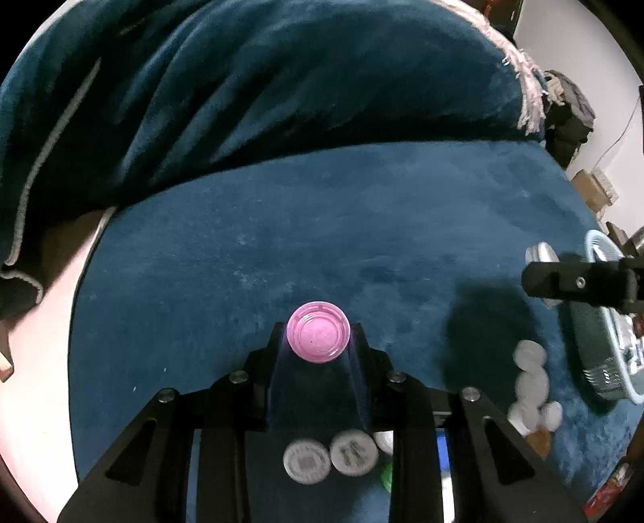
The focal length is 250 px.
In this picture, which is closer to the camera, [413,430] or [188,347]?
[413,430]

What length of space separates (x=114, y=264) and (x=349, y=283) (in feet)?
0.817

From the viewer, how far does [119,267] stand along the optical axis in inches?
7.75

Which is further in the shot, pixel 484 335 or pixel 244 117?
pixel 244 117

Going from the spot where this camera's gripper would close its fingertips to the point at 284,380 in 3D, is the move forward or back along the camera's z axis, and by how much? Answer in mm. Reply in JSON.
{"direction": "forward", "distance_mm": 27}

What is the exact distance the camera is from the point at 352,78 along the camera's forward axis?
23.0 cm

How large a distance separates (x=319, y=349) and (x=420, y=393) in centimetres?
6.1

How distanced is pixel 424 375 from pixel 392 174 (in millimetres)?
239

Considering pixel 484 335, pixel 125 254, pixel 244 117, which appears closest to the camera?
pixel 484 335

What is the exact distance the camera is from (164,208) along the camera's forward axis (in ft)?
0.809

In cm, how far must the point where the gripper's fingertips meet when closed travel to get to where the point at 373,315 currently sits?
7.1

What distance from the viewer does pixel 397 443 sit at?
51 mm

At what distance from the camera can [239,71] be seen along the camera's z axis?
186 millimetres

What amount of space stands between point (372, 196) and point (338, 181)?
4.5cm

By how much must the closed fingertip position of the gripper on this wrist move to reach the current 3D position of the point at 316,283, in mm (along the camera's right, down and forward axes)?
(-3, -21, 70)

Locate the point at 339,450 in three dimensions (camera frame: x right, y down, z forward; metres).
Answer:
(0.012, 0.116, 0.123)

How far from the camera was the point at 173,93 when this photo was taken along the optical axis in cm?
17.3

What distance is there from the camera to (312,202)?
0.253 m

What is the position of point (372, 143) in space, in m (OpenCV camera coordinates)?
(0.079, -0.184, 0.330)

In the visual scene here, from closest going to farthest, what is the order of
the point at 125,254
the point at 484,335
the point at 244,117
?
the point at 484,335 < the point at 125,254 < the point at 244,117

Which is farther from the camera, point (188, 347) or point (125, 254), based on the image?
point (125, 254)

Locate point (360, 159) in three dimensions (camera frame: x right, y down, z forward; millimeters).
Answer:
(53, -144, 305)

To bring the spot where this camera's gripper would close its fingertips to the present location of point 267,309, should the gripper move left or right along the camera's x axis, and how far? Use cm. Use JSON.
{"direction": "left", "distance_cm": 4.1}

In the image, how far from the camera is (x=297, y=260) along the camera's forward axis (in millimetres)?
213

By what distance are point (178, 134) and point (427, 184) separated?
0.311 meters

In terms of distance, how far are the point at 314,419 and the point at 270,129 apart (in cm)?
29.4

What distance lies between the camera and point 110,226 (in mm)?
230
